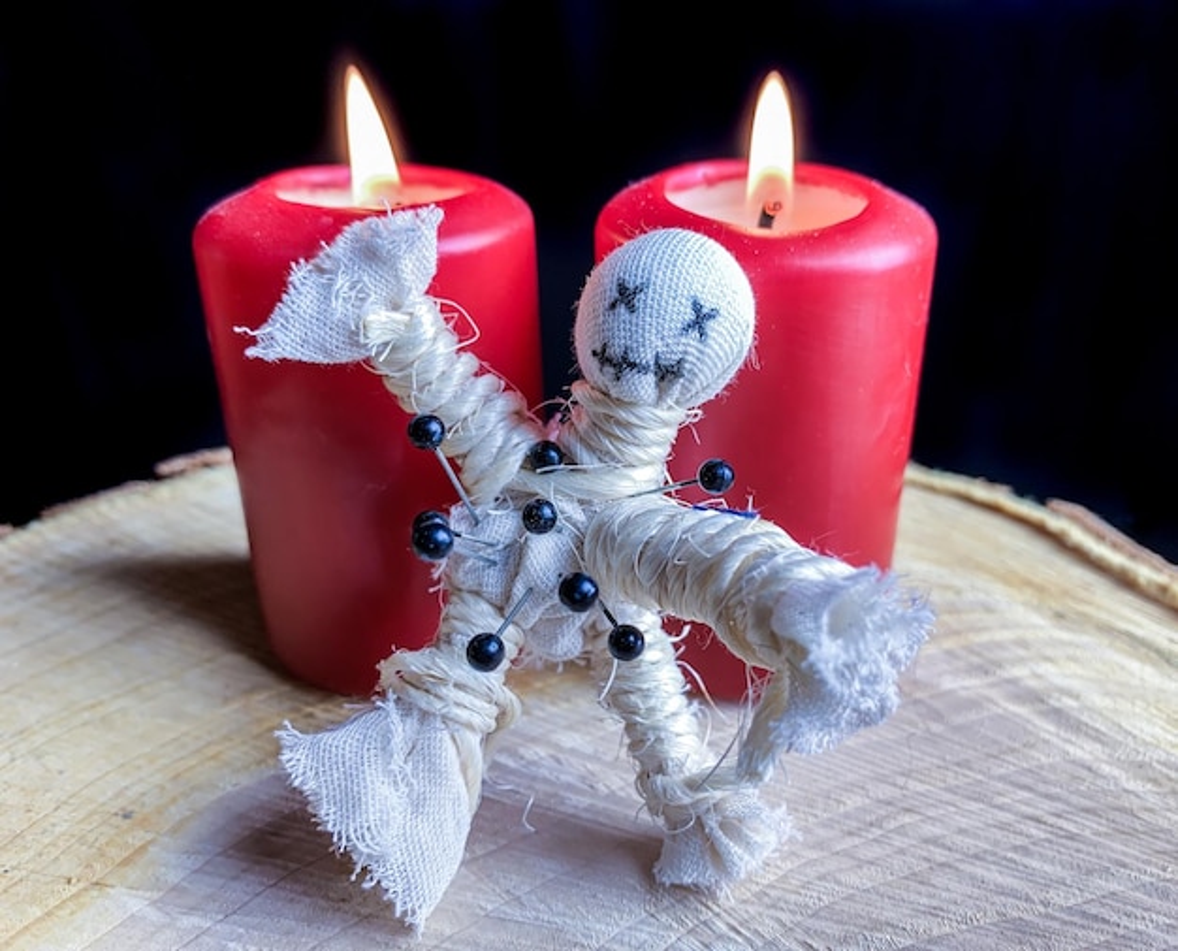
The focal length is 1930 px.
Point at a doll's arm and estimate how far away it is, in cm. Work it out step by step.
Position in the image: (770, 614)
Edge pixels: (604, 509), (894, 697)
Size in pixels = sqrt((894 - 604)**2 + (697 - 509)**2) = 346 px
True size ~ 3.8 cm
Depth = focal length * true size / size in pixels = 1930 * 3.8 / 346 = 21.2 cm
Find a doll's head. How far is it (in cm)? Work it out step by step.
Position in the image: (665, 321)
Edge pixels: (591, 385), (731, 257)
Size in pixels = sqrt((731 - 591)**2 + (385 - 257)**2) = 190 px
True size ~ 2.2 cm
Depth = focal length * true size / size in pixels = 1930 * 2.2 / 190 = 22.3 cm
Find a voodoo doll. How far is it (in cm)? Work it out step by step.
Position in the image: (580, 564)
Edge pixels: (433, 208), (710, 891)
Size in pixels = sqrt((710 - 433)**2 + (891 - 208)**2) = 737 px
True size ~ 8.8 cm
Depth = focal length * true size / size in pixels = 1930 * 8.8 / 737 = 23.0 cm
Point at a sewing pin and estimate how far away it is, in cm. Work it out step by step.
Position in the image: (433, 441)
Edge pixels: (418, 415), (477, 524)
Size in pixels = sqrt((477 - 418)**2 + (524 - 415)**2) = 124 px
True size ~ 1.5 cm
Depth = focal length * true size / size in pixels = 1930 * 1.5 / 124 = 23.3 cm
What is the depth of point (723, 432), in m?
0.256
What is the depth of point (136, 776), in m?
0.260
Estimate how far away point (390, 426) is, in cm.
25.8
